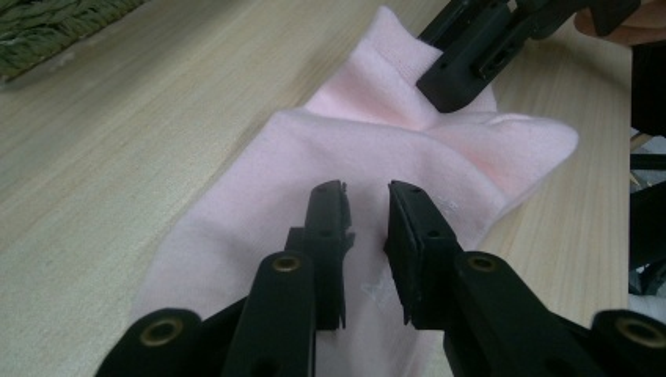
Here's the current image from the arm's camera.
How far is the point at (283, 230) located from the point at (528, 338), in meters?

0.06 metres

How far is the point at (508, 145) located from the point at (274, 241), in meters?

0.07 metres

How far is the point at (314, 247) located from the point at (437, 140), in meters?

0.06 metres

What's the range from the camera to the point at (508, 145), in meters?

0.10 metres

